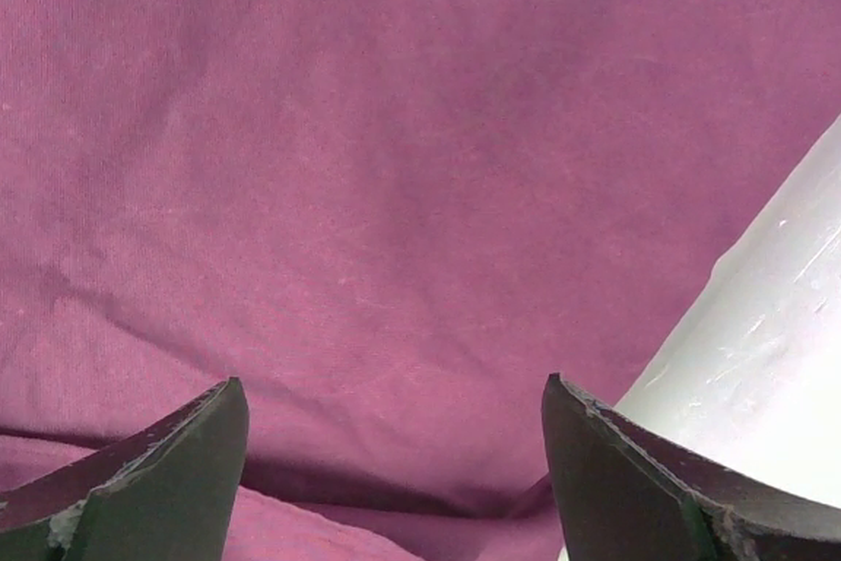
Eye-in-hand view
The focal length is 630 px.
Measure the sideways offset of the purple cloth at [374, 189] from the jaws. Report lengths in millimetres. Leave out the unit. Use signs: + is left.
7
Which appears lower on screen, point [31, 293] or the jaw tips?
the jaw tips
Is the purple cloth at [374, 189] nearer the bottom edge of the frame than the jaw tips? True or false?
false
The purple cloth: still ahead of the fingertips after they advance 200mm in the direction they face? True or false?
false
